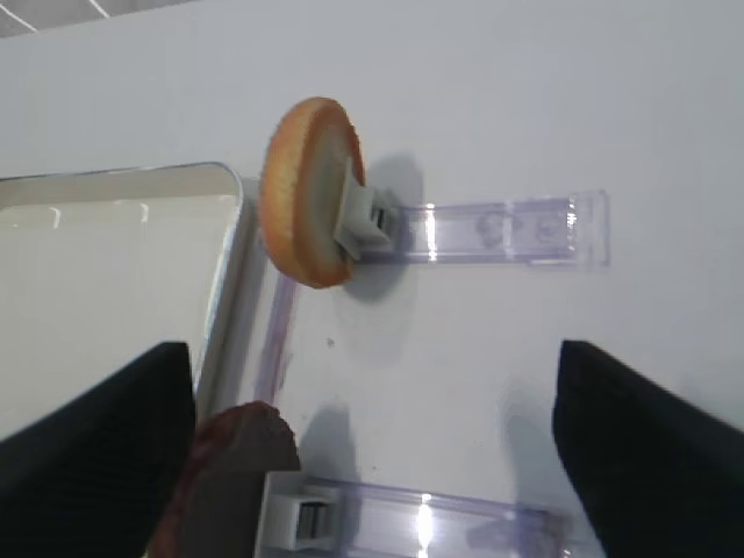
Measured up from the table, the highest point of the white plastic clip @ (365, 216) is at 4.9 cm.
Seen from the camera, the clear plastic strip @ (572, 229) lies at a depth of 28.2 cm.
